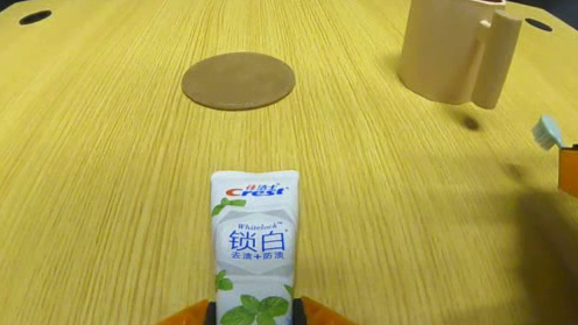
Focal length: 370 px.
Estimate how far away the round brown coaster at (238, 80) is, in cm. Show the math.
Physical span ≈ 8.5 cm
Opposite edges: (181, 82), (295, 82)
Span in the image = 295 − 181 = 114 px
Depth = focal length × physical span / span in the image = 370 × 8.5 / 114 = 27.6 cm
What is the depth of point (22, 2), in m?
0.486
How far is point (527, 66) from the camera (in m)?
0.309
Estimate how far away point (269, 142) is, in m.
0.218
